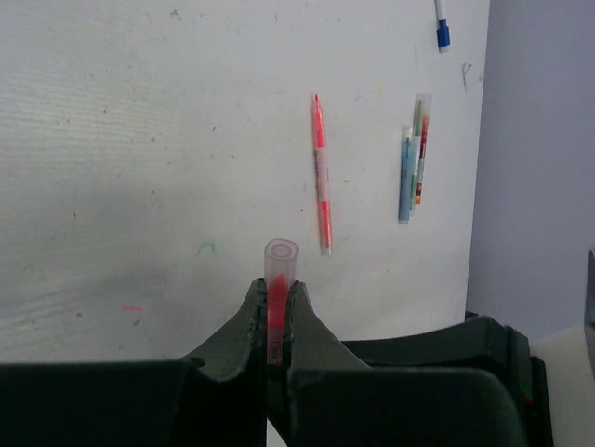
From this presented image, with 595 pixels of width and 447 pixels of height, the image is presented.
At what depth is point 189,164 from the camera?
0.768ft

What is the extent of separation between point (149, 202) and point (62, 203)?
1.79 inches

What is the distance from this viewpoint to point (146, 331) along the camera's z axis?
0.736 feet

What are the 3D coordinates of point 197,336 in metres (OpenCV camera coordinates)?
(-0.074, 0.077, 0.252)

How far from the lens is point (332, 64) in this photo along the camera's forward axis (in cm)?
32.7

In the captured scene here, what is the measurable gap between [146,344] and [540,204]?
0.664m

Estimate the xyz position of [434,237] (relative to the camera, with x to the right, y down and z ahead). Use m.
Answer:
(0.195, 0.017, 0.537)

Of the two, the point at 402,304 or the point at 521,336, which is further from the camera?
the point at 402,304

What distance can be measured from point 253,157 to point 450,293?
1.556ft

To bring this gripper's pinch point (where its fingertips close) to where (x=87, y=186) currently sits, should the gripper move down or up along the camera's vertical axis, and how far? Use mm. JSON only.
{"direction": "up", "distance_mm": 46}

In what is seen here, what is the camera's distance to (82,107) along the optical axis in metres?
0.186

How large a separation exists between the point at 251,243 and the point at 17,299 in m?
0.147

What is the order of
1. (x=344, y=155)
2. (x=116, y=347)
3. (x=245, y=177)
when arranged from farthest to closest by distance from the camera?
(x=344, y=155), (x=245, y=177), (x=116, y=347)

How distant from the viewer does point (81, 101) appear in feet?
0.608

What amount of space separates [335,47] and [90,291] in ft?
0.914

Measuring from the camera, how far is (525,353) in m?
0.143

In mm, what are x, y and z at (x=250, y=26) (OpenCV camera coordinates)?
(-38, -143, 258)

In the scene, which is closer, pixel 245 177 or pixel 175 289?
pixel 175 289

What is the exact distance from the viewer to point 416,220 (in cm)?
48.8

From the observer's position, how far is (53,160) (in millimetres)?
179

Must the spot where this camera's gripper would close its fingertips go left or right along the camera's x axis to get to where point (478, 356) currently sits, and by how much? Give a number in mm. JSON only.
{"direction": "right", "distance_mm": 74}

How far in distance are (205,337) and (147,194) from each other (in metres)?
0.109

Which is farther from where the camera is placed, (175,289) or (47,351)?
(175,289)

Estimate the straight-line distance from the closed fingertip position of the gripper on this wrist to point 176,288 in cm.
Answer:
11.7

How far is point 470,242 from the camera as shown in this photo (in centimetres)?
66.5

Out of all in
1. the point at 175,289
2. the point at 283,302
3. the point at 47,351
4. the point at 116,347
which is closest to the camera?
the point at 283,302

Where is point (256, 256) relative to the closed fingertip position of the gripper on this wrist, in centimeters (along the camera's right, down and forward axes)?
(-2.9, -0.1, 13.6)
